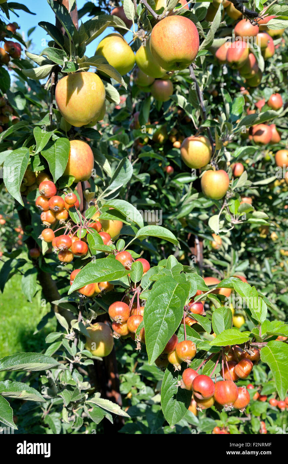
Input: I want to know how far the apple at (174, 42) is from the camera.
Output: Approximately 619 mm
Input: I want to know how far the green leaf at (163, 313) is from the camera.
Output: Approximately 499 mm
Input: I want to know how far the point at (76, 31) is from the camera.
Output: Approximately 665 mm
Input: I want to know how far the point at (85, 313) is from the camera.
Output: Approximately 783 mm
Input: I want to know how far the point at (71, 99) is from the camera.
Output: Approximately 663 mm
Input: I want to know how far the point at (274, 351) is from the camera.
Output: Approximately 502 mm
